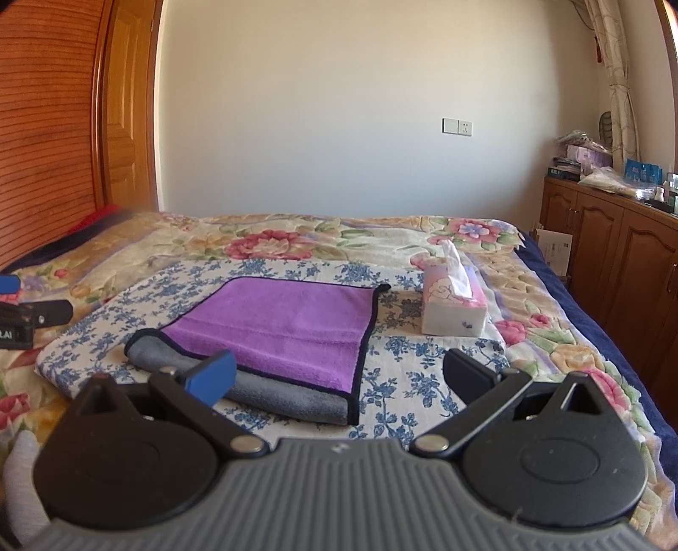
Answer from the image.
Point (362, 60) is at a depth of 142.2 cm.
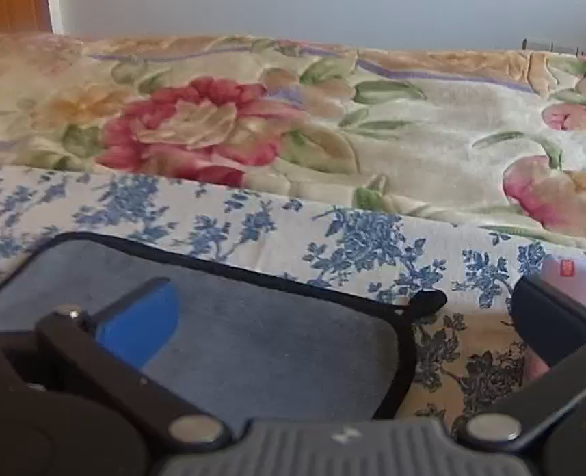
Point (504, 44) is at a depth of 133.1 cm.
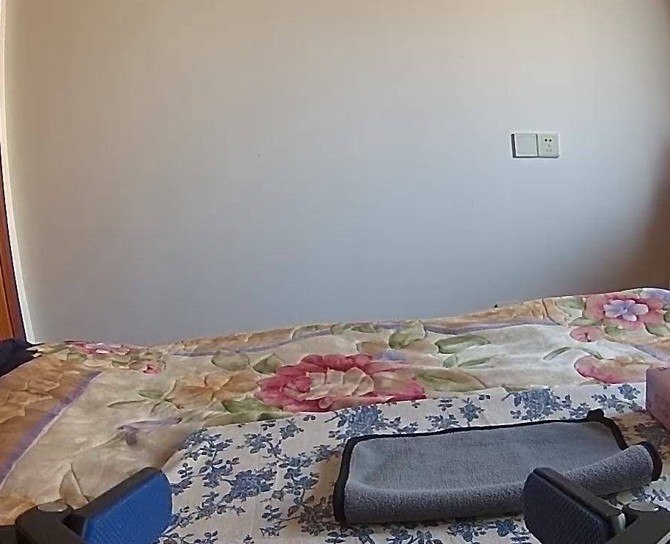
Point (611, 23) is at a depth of 168.6 cm.
